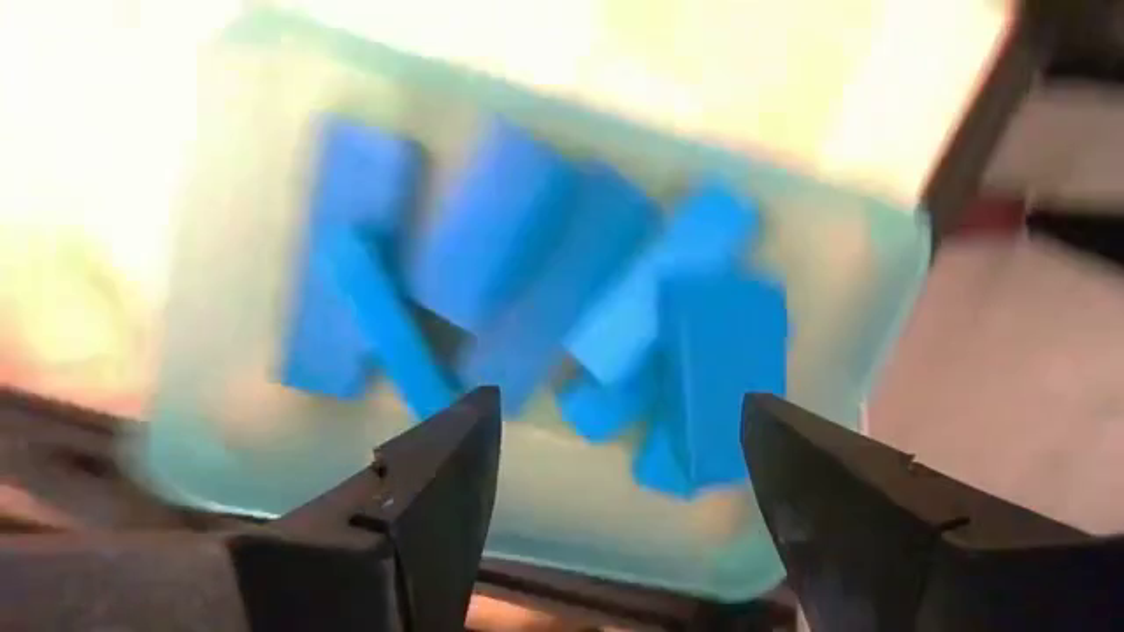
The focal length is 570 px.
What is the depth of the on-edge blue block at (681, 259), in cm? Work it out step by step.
True size ~ 7.9 cm
Endpoints: (585, 367), (739, 196)
Apparent size = sqrt((739 - 585)**2 + (367 - 196)**2) = 230 px
Depth = focal length * true size / apparent size = 570 * 7.9 / 230 = 19.6 cm
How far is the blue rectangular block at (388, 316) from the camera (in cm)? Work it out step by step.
True size ~ 1.5 cm
Endpoints: (364, 333), (405, 305)
Apparent size = sqrt((405 - 364)**2 + (333 - 305)**2) = 50 px
Depth = focal length * true size / apparent size = 570 * 1.5 / 50 = 17.1 cm
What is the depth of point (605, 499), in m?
0.225
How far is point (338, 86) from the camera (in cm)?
18.5
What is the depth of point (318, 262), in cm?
18.6
